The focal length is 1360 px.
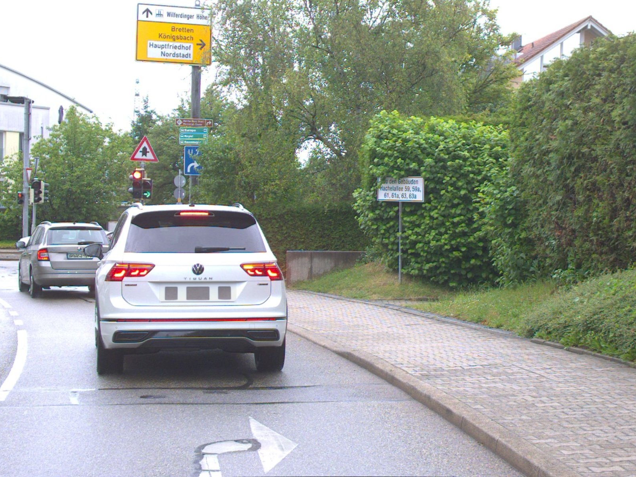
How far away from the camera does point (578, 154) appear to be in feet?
58.2

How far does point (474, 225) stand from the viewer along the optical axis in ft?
77.3

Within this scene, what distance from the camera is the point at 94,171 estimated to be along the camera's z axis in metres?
65.2

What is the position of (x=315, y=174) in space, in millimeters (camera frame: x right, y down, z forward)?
(-61, -1537, 32740)

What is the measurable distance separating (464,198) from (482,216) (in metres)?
0.43

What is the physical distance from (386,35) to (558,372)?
2135 centimetres

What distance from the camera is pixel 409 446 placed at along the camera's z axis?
925cm

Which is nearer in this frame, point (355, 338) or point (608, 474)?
point (608, 474)

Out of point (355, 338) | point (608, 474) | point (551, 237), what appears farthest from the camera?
point (551, 237)

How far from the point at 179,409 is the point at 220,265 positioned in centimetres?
177

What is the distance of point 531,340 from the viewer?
15.8m

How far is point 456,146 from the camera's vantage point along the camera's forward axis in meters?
23.9

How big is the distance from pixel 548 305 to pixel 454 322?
4.29ft

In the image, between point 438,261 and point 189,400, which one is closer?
point 189,400

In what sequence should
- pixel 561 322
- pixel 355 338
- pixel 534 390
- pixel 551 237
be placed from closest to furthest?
pixel 534 390
pixel 561 322
pixel 355 338
pixel 551 237

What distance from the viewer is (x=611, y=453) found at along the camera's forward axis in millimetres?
8327

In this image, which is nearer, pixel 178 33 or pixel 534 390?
pixel 534 390

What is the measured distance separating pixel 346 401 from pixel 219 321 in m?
1.43

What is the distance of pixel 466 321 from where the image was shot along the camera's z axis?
18.7 meters

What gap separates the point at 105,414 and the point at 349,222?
22242 millimetres

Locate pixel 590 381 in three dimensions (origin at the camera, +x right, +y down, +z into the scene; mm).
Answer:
(2356, 1233, 11757)

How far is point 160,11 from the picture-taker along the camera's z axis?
34.9m

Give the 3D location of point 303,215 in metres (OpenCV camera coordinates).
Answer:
(-0.35, -0.55, 33.05)
